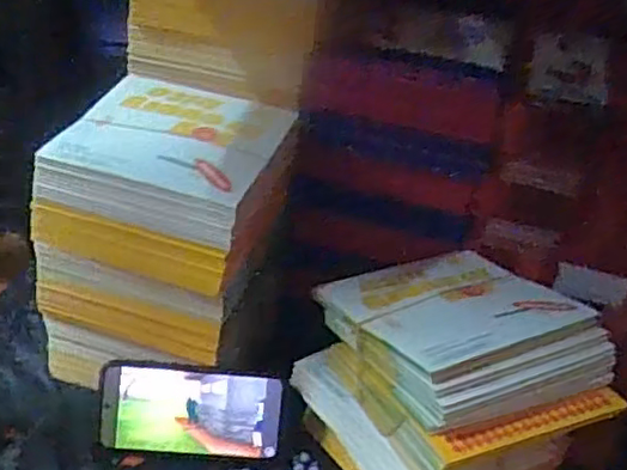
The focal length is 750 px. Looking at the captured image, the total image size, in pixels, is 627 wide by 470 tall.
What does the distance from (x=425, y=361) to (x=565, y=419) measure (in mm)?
128

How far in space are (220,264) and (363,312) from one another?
0.397 ft

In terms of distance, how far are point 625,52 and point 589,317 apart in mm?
244

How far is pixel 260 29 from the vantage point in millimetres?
685

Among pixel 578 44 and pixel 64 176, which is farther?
pixel 578 44

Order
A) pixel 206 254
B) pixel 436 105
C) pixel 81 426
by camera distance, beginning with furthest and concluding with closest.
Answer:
pixel 436 105
pixel 81 426
pixel 206 254

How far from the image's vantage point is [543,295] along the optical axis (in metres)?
0.628

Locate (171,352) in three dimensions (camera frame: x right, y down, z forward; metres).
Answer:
(-0.126, 0.104, 0.660)

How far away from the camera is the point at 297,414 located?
67.8 centimetres

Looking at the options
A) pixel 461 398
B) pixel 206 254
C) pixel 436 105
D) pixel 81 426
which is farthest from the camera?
pixel 436 105

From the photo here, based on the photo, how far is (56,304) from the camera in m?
0.668

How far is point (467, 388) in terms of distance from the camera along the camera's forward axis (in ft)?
1.752

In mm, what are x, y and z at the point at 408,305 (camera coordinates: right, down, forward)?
(77, 57, 606)

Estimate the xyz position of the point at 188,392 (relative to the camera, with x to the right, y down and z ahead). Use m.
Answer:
(-0.107, 0.136, 0.638)

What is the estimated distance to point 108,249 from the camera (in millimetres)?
625

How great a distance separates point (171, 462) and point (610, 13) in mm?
554

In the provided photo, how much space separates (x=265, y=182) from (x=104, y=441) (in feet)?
0.859

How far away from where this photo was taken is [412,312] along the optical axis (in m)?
0.595

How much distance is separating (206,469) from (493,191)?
365mm

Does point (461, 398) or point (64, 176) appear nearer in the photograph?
point (461, 398)

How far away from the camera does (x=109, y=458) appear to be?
0.633 m

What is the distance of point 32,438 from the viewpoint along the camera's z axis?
64.2cm
